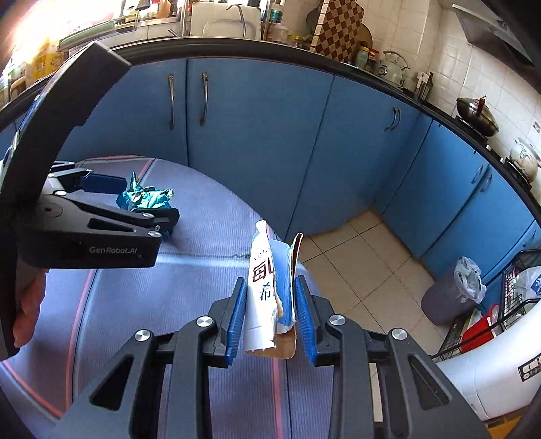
<question>Depth to the spot at 386,95, please.</question>
<answer>533 millimetres</answer>
<question>Find the depth of the spot at 156,283.</question>
<answer>141 millimetres</answer>
<question>Tell me: the spot at 354,272 or the spot at 371,352, which is nearer the camera?</question>
<answer>the spot at 371,352</answer>
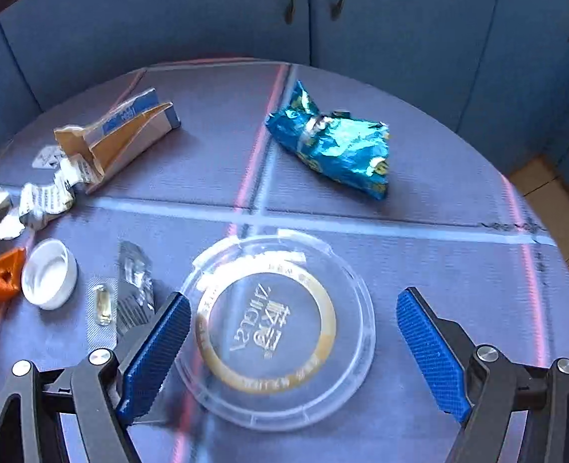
<question>Depth to the spot at 53,238, please.</question>
<answer>161 millimetres</answer>
<question>Find the depth of the spot at 254,426.</question>
<answer>106 millimetres</answer>
<question>Tell me: the spot at 81,175 or the spot at 437,348, which is nearer the camera?</question>
<answer>the spot at 437,348</answer>
